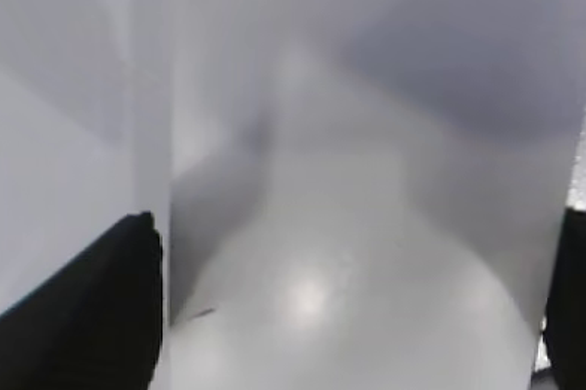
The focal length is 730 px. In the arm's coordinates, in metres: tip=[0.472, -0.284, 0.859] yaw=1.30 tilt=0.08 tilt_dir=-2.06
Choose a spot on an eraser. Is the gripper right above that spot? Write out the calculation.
Eraser: at (376, 148)
Going straight down, the gripper lands at: (349, 257)
Gap right in the image ≈ 0.004 m
Gap up in the image ≈ 0.024 m
Image right, in the arm's axes = (cos(yaw), sin(yaw)) = (cos(1.30), sin(1.30)) = (0.267, 0.964)
Image up, in the arm's axes = (-sin(yaw), cos(yaw)) = (-0.964, 0.267)
Move = gap right × image right + gap up × image up = 0.004 × (0.267, 0.964) + 0.024 × (-0.964, 0.267) = (-0.022, 0.010) m
Goal = tip + move = (0.472, -0.284) + (-0.022, 0.010) = (0.450, -0.274) m
Length of the move = √((-0.022)² + 0.010²) = 0.024 m
Lined up (within 0.02 m)? 0.024 ≥ 0.02, so no
